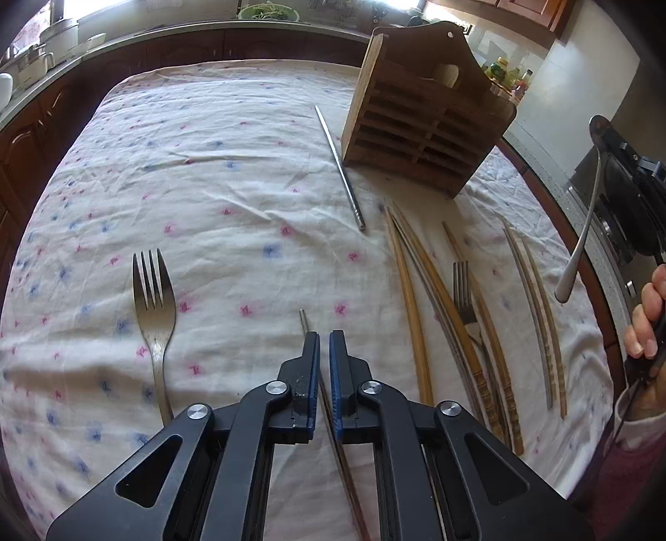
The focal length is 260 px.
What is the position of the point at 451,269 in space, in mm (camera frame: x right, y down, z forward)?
(114, -4, 205)

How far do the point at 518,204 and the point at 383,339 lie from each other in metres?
0.36

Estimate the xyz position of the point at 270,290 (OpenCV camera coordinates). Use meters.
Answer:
(-0.031, 0.010, 0.158)

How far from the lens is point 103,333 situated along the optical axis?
0.11 metres

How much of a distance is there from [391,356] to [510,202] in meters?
0.34

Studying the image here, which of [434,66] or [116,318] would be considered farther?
[434,66]

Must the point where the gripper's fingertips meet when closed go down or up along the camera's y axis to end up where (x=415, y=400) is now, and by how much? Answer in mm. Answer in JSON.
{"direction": "down", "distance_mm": 46}

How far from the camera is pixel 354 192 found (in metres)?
0.22

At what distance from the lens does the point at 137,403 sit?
103mm

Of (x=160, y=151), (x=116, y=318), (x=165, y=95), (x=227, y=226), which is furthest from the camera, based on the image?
(x=165, y=95)

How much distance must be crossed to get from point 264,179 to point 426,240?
151 millimetres

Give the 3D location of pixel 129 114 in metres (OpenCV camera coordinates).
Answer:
(-0.268, -0.224, 0.232)

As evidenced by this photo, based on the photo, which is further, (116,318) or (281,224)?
(281,224)

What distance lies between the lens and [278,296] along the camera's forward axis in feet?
0.52

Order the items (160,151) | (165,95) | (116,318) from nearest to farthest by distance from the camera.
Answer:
(116,318)
(160,151)
(165,95)

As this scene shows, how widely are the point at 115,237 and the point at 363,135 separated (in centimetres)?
22.7

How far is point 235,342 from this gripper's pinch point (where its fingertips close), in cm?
4.8

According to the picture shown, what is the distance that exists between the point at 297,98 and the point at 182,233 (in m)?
0.28

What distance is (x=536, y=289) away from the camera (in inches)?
9.00

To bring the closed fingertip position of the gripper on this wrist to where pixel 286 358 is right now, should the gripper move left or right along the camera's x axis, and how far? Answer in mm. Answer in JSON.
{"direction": "left", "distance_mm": 19}

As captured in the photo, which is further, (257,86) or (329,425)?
(257,86)

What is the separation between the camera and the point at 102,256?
13.7cm

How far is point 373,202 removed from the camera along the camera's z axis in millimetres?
221

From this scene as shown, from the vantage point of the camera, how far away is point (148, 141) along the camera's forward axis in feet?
0.68

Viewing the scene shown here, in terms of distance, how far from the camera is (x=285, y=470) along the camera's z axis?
10.6 centimetres

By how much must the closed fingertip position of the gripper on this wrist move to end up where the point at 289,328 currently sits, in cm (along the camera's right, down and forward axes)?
(-1.8, -0.2, 1.8)

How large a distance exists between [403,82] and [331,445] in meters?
0.26
